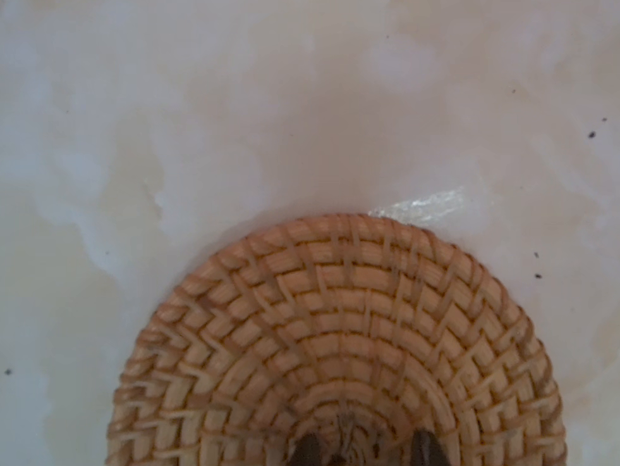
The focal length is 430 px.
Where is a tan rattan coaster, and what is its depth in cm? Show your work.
Pixel: (337, 377)
Opposite edges: (113, 412), (561, 412)
Span in the image = 561 - 113 = 448 px
True span: about 10.5 cm
Depth = focal length * true span / span in the image = 430 * 10.5 / 448 = 10.1 cm
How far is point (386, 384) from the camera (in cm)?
9.8
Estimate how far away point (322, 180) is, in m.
0.10
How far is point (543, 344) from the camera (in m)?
0.10
